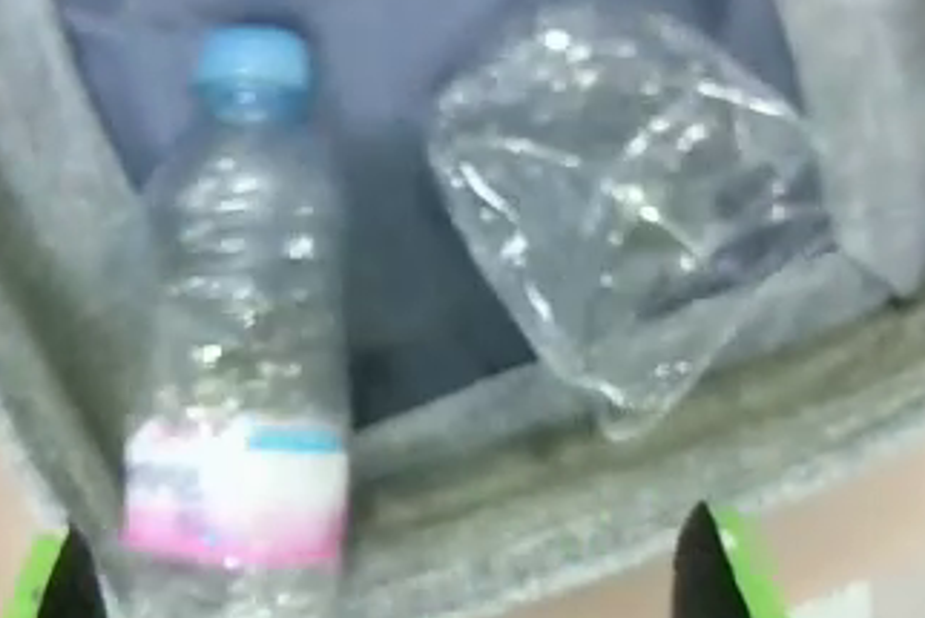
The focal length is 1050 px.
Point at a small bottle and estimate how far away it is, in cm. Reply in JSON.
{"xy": [236, 452], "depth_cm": 26.4}
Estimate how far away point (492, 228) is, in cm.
28.9
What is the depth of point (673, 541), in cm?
26.4
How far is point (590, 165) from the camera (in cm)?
28.9
